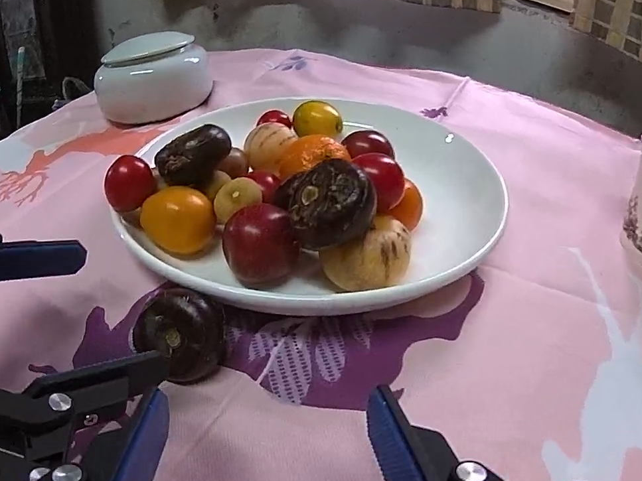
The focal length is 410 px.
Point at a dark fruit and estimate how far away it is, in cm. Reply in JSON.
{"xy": [181, 326], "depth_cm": 16.7}
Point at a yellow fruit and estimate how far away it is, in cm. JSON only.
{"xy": [177, 217], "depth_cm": 21.1}
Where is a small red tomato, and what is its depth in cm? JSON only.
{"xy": [129, 185], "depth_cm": 21.1}
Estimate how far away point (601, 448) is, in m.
0.130
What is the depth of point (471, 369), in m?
0.172
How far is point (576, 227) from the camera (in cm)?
23.3
